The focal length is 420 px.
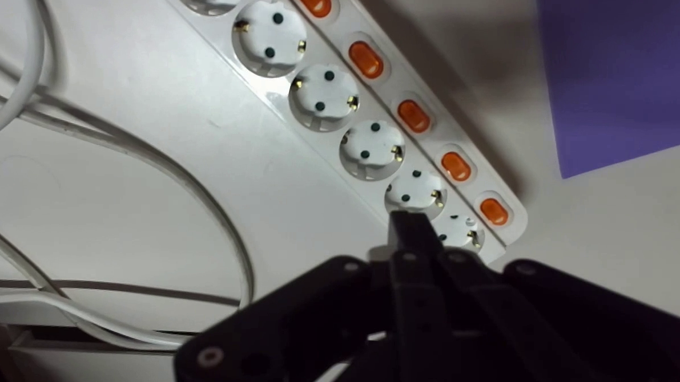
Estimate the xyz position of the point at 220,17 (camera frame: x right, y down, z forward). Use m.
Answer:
(-0.061, -0.089, 0.215)

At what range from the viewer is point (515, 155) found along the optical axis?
292 mm

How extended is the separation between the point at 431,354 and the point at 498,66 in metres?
0.230

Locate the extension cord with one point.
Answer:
(392, 90)

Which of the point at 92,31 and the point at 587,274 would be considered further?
the point at 587,274

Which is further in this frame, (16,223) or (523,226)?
(16,223)

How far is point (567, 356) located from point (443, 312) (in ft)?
0.082

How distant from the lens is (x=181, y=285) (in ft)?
1.135

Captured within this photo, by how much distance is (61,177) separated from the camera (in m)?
0.301

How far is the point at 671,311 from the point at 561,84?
0.240 metres

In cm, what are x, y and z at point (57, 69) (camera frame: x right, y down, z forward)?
(-18.0, -7.7, 26.6)

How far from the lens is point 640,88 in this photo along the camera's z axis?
0.270 m

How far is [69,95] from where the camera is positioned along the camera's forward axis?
273mm

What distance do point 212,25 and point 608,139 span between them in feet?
0.860

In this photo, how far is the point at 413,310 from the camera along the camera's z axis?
9.5 cm

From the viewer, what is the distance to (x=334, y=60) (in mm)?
227

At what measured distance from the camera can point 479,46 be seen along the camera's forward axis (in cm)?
25.9

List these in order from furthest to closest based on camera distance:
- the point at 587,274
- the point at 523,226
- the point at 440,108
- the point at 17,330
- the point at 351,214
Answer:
the point at 17,330, the point at 587,274, the point at 351,214, the point at 523,226, the point at 440,108
